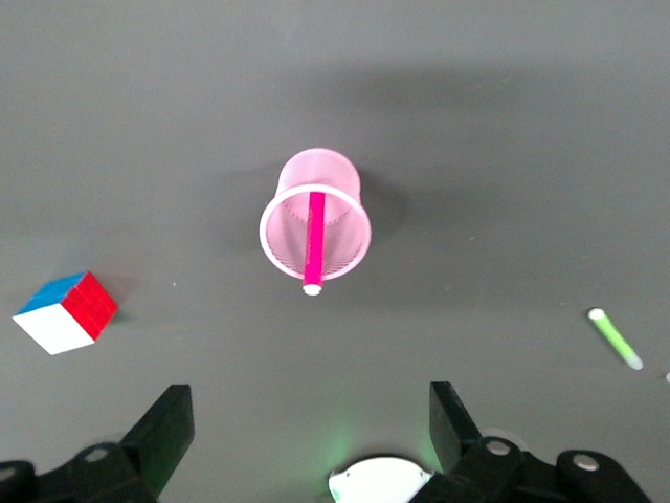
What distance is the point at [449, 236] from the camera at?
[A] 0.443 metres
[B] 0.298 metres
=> [A] 0.443 metres
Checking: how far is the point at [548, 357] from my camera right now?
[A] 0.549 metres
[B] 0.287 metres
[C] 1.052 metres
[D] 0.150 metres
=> [A] 0.549 metres
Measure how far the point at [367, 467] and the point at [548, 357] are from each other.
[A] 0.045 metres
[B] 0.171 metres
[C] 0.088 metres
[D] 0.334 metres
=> [D] 0.334 metres
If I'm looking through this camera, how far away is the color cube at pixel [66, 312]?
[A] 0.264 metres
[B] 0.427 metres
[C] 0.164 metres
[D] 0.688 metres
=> [B] 0.427 metres
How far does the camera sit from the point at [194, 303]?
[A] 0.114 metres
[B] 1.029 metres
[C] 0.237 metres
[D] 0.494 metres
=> [D] 0.494 metres
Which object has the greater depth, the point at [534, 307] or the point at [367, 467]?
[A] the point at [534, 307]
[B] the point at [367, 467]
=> [B] the point at [367, 467]
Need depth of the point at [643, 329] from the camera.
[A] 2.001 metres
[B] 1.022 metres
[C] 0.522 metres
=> [C] 0.522 metres
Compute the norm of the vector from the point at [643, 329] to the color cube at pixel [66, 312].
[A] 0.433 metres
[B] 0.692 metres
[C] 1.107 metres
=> [B] 0.692 metres
